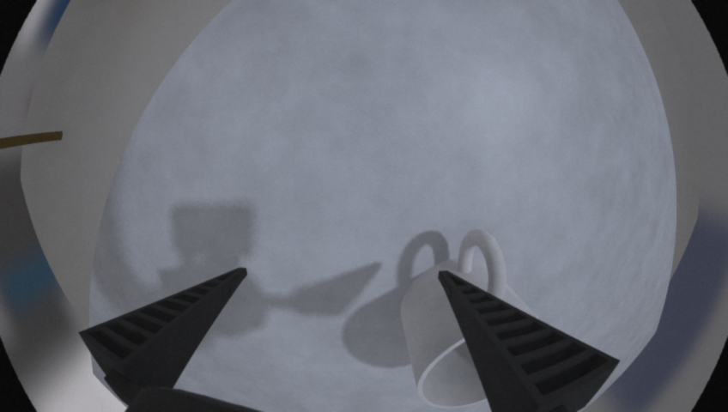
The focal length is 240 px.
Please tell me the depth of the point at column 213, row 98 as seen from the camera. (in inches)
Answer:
5.5 inches
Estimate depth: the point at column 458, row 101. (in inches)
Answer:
5.7 inches
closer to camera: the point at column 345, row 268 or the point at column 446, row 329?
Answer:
The point at column 446, row 329
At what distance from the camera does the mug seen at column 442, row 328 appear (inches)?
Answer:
4.5 inches
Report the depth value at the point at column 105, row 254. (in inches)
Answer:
6.8 inches
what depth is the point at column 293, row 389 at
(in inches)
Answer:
8.3 inches
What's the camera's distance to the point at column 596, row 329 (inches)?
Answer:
8.3 inches
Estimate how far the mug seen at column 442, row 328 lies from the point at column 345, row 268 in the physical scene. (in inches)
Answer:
3.3 inches
